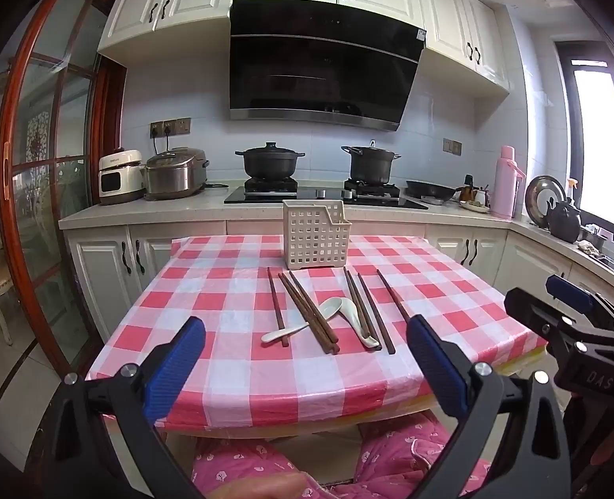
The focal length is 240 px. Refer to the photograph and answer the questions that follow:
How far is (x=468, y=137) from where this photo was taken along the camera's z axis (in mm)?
1350

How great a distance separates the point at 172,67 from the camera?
3.120ft

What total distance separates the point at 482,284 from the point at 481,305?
0.12 meters

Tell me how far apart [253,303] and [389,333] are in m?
0.24

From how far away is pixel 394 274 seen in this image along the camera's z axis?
1.825 ft

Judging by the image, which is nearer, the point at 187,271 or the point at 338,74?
the point at 187,271

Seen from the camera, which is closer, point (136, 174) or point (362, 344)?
point (362, 344)

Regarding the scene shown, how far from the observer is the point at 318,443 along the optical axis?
0.63m

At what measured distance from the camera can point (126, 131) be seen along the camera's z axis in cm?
103.9

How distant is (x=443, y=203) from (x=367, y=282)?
932 mm

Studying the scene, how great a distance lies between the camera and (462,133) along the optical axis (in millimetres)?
1336

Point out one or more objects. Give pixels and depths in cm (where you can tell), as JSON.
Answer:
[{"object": "red-and-white checked table", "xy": [212, 291], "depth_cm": 45.4}, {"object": "pink flask", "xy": [505, 182], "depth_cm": 91.5}, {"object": "kitchen counter", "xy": [149, 214], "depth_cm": 69.5}, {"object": "wood-framed glass door", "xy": [50, 188]}, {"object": "white perforated utensil holder", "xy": [316, 237], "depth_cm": 54.5}]

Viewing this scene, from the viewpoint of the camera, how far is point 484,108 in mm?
1179

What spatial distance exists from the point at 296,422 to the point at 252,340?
13.6 cm

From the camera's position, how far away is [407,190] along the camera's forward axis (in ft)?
4.44

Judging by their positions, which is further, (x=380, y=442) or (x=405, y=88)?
(x=405, y=88)

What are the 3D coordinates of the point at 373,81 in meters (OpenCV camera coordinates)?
(0.332, -0.835, 0.974)

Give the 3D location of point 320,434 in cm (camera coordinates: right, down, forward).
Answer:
(4.8, 64.4, 67.0)
